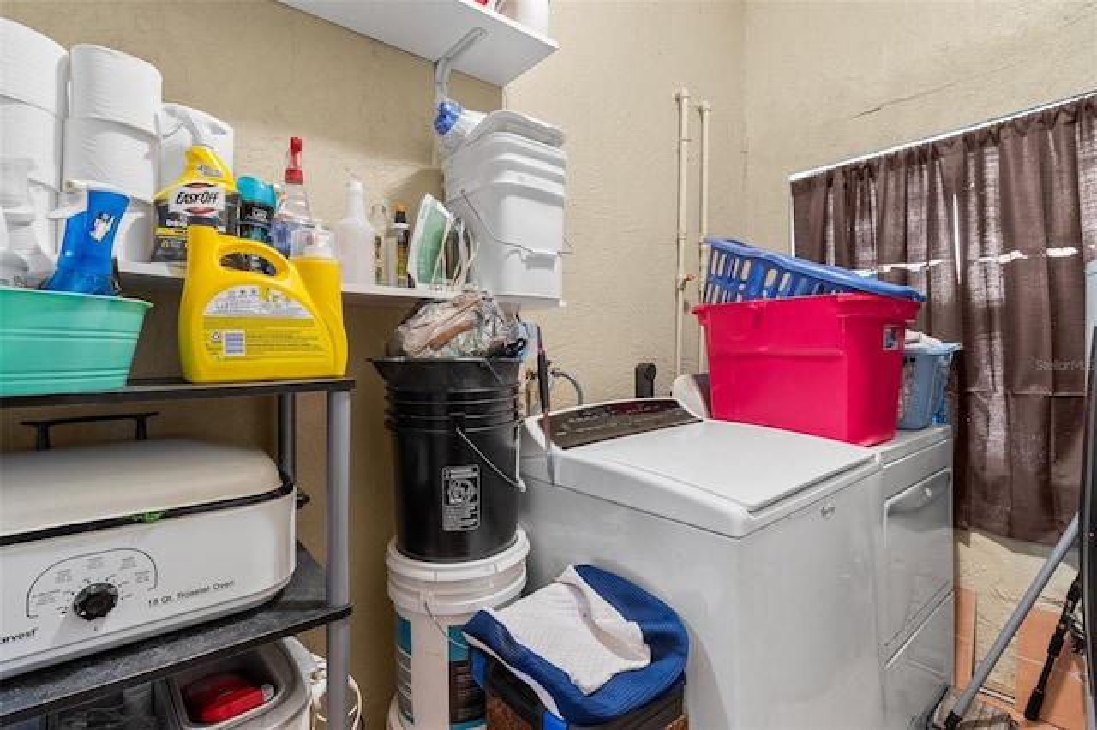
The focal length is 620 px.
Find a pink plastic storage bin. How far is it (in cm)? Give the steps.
Pixel: (809, 364)
Endpoints: (708, 357), (902, 369)
Size in pixels = √((902 − 708)² + (369 − 357)²) = 194 px
True size ≈ 42.7 cm
Depth = focal length × true size ÷ size in pixels = 620 × 42.7 ÷ 194 = 136.5 cm
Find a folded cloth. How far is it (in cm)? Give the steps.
Pixel: (587, 645)
Endpoints: (465, 628), (684, 657)
Size in pixels = √((684 − 465)² + (657 − 628)²) = 221 px
True size ≈ 34.3 cm
Depth = focal length × true size ÷ size in pixels = 620 × 34.3 ÷ 221 = 96.2 cm
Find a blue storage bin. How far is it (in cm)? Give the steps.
Pixel: (782, 276)
Endpoints: (708, 268), (924, 295)
Size in pixels = √((924 − 708)² + (295 − 268)²) = 218 px
True size ≈ 50.9 cm
Depth = focal length × true size ÷ size in pixels = 620 × 50.9 ÷ 218 = 144.8 cm
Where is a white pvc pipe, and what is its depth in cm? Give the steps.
Pixel: (681, 233)
Endpoints: (677, 374), (684, 89)
Size in pixels = √((684 − 677)² + (374 − 89)²) = 285 px
True size ≈ 87.7 cm
Depth = focal length × true size ÷ size in pixels = 620 × 87.7 ÷ 285 = 190.8 cm
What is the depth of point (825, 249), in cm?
191.0
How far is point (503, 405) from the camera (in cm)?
110.7
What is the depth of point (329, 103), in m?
1.24
